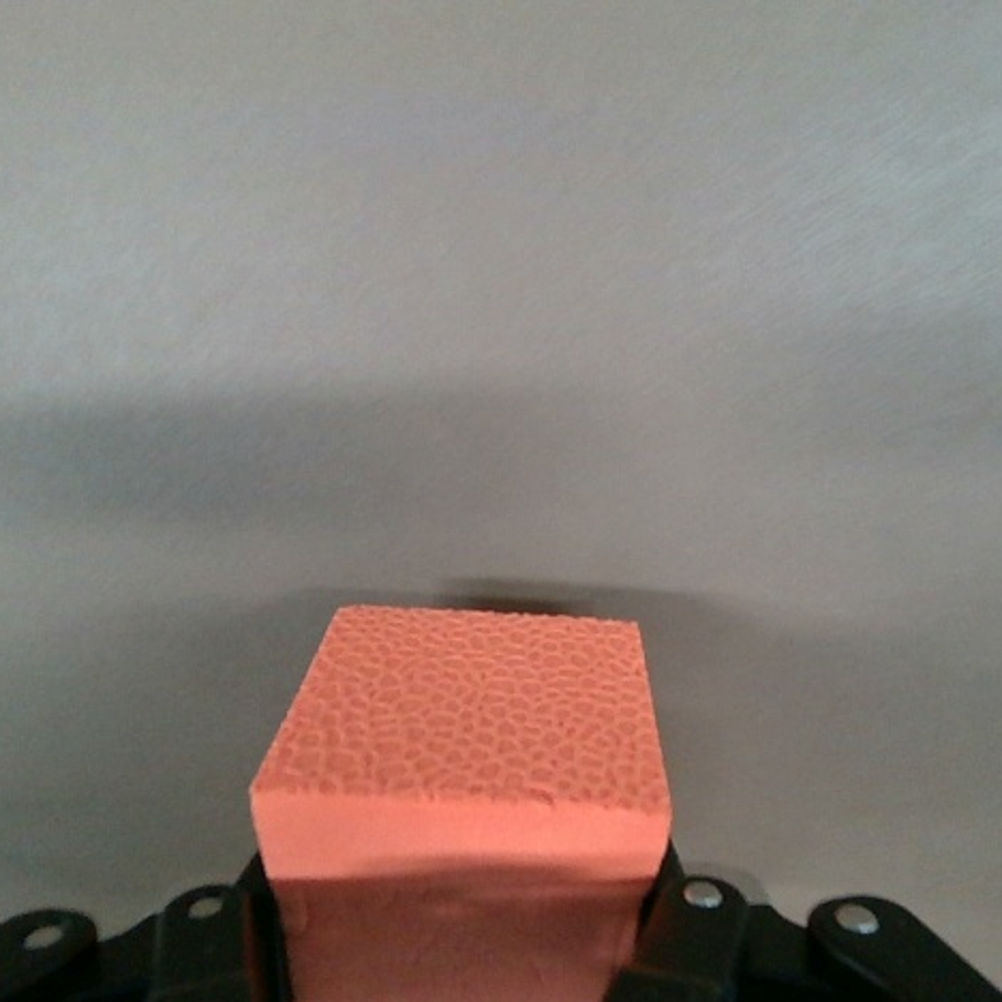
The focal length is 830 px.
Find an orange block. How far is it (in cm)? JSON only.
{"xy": [461, 791], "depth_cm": 11.3}
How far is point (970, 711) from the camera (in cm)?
18.3
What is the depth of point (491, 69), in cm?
16.4
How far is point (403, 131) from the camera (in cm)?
16.9
